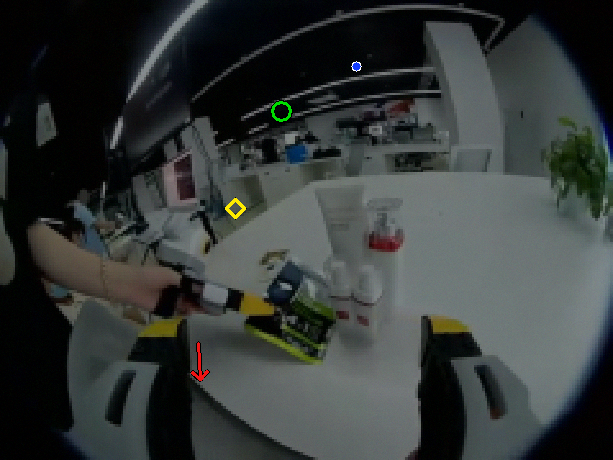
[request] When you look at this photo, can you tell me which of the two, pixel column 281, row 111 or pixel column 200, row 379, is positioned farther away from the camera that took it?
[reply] pixel column 281, row 111
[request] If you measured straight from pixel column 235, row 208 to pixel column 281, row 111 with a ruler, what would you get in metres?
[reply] 3.37
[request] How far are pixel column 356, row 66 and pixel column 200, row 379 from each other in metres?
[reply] 5.04
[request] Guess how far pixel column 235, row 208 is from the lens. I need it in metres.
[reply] 3.80
